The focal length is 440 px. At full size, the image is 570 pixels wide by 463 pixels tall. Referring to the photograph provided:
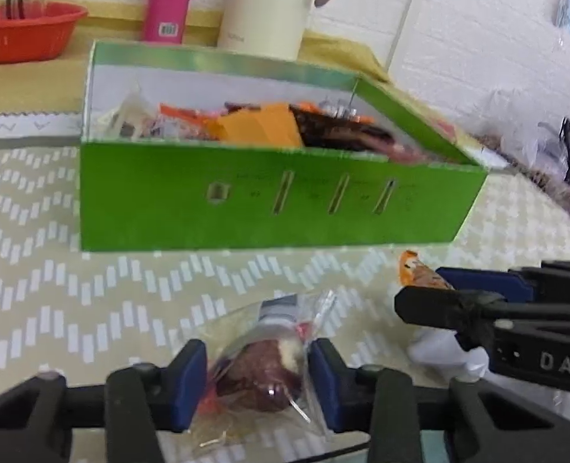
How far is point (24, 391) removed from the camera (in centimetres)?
8.1

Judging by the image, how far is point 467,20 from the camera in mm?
854

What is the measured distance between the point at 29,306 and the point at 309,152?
167mm

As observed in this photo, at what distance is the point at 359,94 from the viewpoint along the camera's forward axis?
455mm

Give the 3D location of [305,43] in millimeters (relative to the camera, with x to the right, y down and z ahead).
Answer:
(38, -341, 744)

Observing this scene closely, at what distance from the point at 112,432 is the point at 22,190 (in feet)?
0.81

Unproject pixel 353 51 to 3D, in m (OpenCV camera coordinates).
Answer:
(0.131, -0.342, 0.779)

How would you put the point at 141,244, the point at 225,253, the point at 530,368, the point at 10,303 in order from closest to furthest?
the point at 530,368 → the point at 10,303 → the point at 141,244 → the point at 225,253

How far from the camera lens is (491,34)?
2.967ft

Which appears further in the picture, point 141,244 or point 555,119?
point 555,119

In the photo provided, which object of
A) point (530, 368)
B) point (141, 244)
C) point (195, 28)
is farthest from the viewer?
point (195, 28)

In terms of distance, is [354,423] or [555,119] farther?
[555,119]

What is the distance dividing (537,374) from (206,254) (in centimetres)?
18.7

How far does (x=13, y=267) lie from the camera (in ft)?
0.66

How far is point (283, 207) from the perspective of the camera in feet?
0.83

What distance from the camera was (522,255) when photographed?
365 mm

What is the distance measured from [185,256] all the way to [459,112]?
97.4 centimetres

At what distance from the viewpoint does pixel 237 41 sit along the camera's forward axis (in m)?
0.62

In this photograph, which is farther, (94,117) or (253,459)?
(94,117)

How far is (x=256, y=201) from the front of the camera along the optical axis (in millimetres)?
245

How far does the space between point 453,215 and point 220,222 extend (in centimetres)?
18.1

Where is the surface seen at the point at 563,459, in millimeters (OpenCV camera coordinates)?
(47, 38, 55)

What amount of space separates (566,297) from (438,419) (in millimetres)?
151
